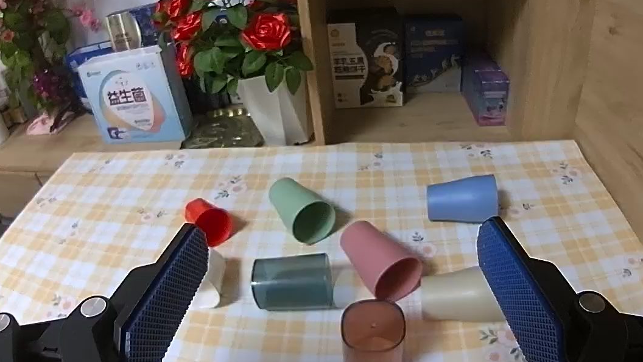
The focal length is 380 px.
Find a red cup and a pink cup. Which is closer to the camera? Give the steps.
Red cup: pixel (210, 222), depth: about 54.0 cm
Pink cup: pixel (382, 262), depth: about 41.2 cm
Compare the depths: 41.2 < 54.0
Closer to the camera: pink cup
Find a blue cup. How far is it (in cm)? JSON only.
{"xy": [463, 198], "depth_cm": 51.4}
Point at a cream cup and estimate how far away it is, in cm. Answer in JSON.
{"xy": [458, 297], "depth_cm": 37.2}
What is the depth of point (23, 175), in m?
0.862
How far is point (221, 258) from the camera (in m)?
0.475
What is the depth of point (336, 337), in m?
0.397
